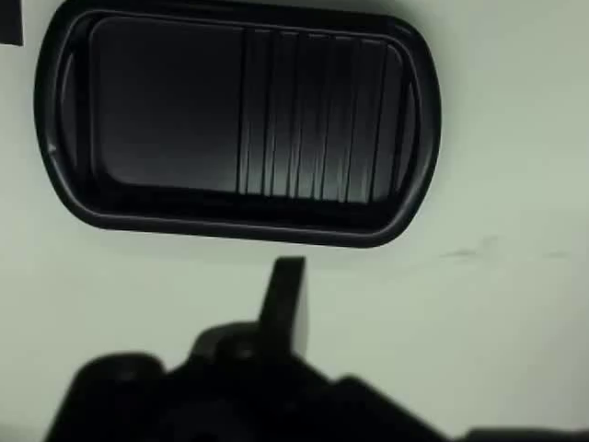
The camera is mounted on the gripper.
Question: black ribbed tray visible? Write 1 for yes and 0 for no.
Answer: 1

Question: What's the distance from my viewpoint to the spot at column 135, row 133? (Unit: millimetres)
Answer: About 472 millimeters from the camera.

